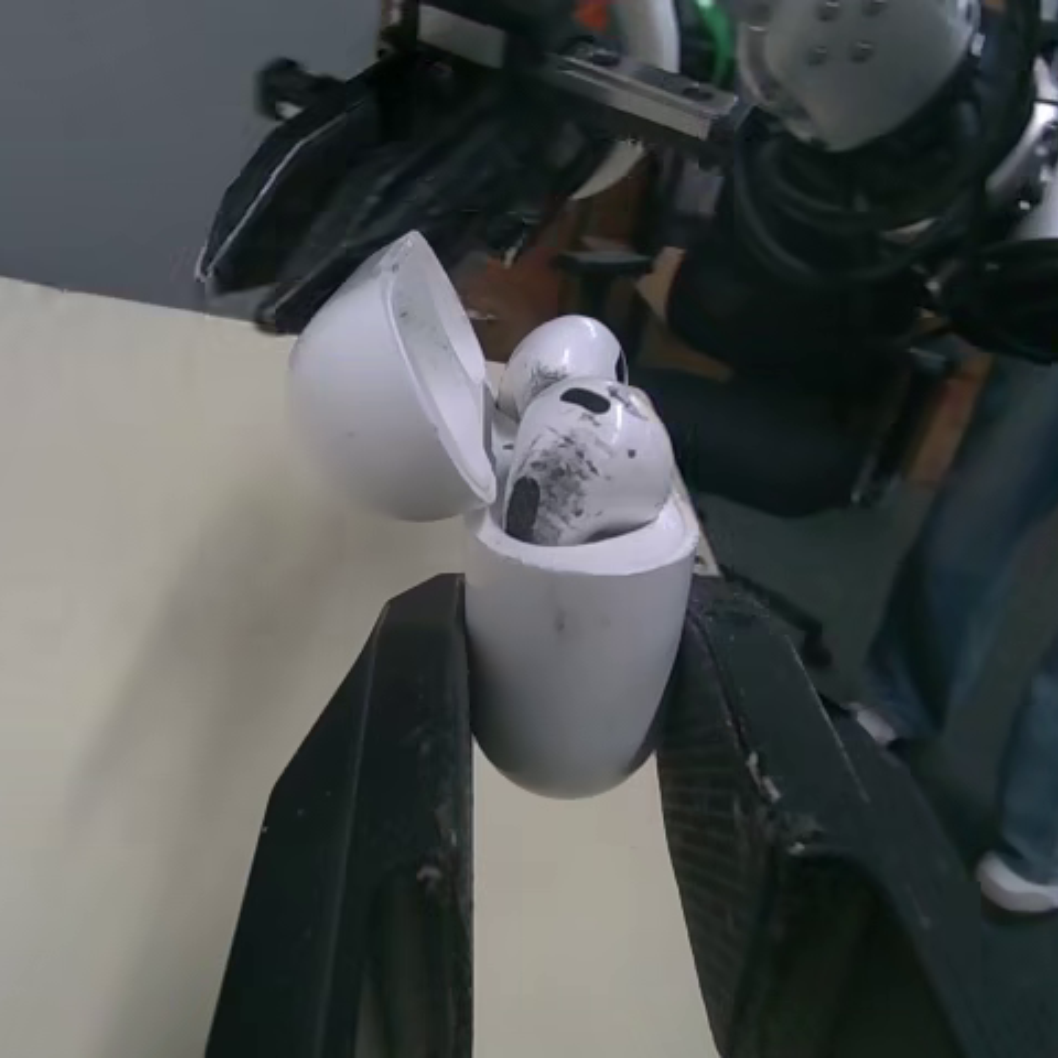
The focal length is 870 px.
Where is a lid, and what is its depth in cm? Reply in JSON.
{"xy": [389, 375], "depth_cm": 7.3}
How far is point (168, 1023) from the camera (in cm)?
16.0
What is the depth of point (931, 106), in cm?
24.4
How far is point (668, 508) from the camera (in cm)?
7.7
